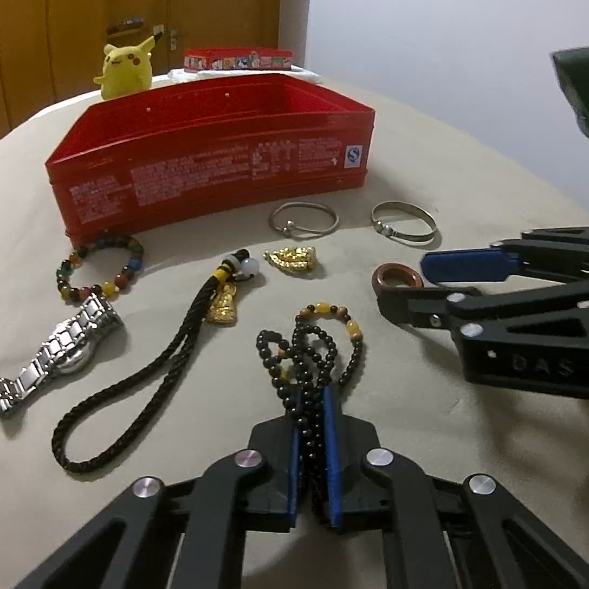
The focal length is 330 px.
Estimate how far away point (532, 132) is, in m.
0.776
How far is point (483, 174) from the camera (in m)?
0.337
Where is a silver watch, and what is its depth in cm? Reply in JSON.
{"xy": [69, 349], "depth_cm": 12.8}
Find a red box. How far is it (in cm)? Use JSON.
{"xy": [162, 155], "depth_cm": 17.9}
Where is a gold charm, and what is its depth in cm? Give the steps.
Position in the image: (295, 260)
Edge pixels: (268, 261), (316, 259)
Size in pixels = sqrt((316 - 268)^2 + (261 - 259)^2) = 48 px
Actual size: about 2.7 cm
Depth = focal length * actual size / size in pixels = 330 * 2.7 / 48 = 18.6 cm
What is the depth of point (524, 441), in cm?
11.9
